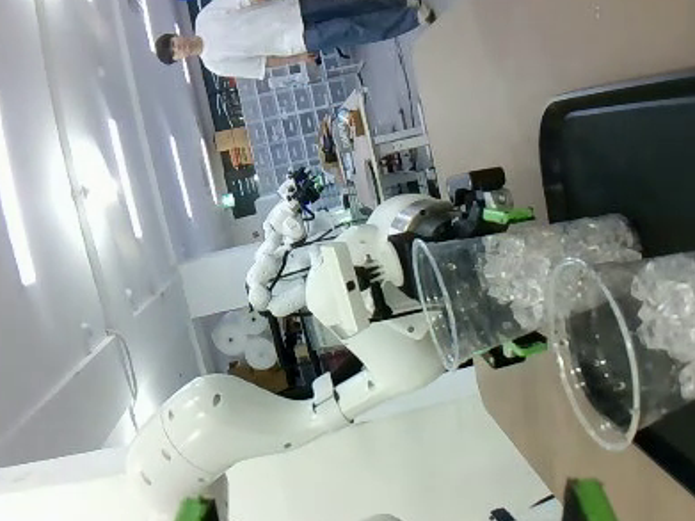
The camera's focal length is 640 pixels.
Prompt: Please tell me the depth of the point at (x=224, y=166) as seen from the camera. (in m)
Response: 6.56 m

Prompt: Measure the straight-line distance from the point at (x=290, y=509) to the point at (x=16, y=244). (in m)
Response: 2.14 m

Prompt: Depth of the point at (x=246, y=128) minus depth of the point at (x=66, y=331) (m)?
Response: 2.86 m

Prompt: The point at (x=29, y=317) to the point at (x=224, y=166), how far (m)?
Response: 3.77 m

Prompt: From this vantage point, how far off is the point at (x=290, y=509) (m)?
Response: 1.85 m

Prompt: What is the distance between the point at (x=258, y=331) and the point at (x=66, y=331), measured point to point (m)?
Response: 3.19 m

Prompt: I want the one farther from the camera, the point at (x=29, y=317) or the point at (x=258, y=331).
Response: the point at (x=258, y=331)

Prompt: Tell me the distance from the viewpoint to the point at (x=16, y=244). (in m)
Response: 3.03 m

